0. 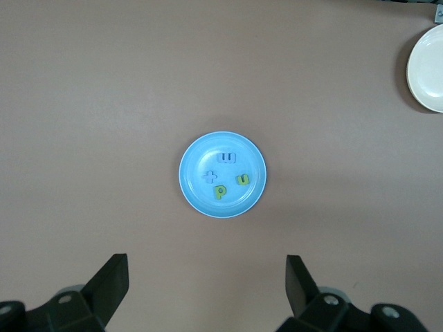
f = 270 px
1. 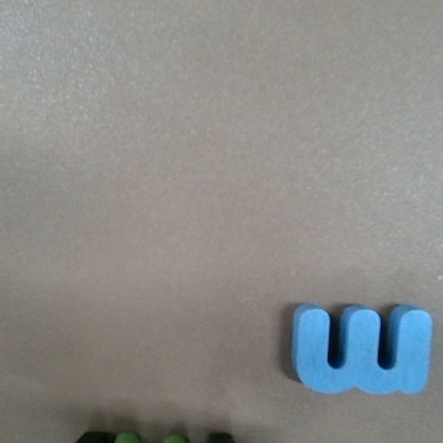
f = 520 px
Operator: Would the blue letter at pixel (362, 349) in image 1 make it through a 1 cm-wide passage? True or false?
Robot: False.
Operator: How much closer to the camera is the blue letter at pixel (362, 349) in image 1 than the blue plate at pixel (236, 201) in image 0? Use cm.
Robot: 49.9 cm.
